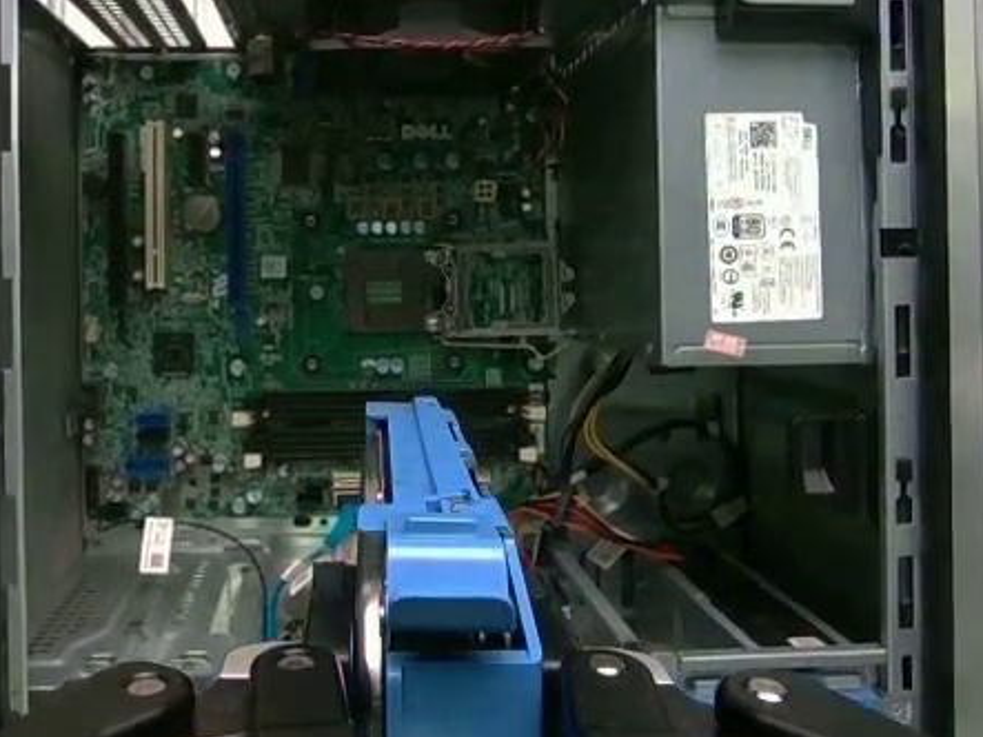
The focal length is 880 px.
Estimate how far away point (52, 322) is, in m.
0.422
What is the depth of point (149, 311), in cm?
45.8
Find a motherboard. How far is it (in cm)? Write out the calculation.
Position in the image: (309, 247)
Opposite edges: (82, 289), (563, 283)
Apparent span = √((563 - 82)² + (289 - 283)²) = 481 px
True span ≈ 24.8 cm
Depth = focal length × true span / apparent span = 880 × 24.8 / 481 = 45.4 cm
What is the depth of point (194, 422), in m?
0.459
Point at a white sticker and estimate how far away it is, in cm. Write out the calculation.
Position in the image: (762, 156)
Opposite edges: (761, 115), (767, 321)
Apparent span = √((767 - 761)² + (321 - 115)²) = 206 px
True span ≈ 7.7 cm
Depth = focal length × true span / apparent span = 880 × 7.7 / 206 = 32.9 cm
